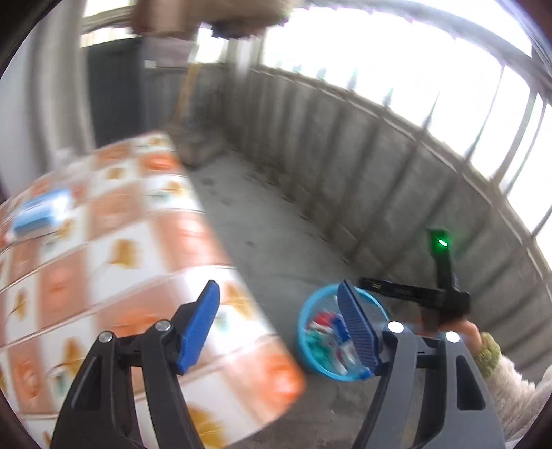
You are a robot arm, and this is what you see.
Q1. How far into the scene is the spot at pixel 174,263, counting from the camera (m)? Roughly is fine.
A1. About 0.20 m.

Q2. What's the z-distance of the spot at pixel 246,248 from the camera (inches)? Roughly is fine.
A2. About 33 in.

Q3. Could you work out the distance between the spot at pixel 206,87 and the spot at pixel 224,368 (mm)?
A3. About 1657 mm.

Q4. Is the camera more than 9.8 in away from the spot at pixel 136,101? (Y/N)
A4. Y.

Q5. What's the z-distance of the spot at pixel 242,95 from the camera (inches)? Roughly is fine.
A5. About 44 in.

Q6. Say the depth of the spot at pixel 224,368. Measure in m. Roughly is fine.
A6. About 0.14 m.

